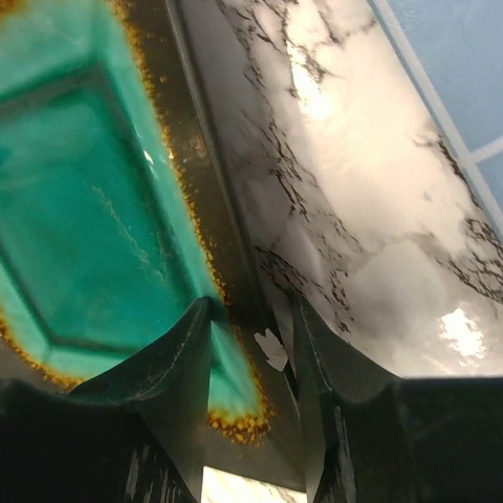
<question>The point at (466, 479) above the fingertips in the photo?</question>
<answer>No.</answer>
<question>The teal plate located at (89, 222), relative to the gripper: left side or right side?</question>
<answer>left</answer>
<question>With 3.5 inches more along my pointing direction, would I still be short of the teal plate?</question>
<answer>No.</answer>
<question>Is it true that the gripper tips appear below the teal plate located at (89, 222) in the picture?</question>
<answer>Yes.</answer>
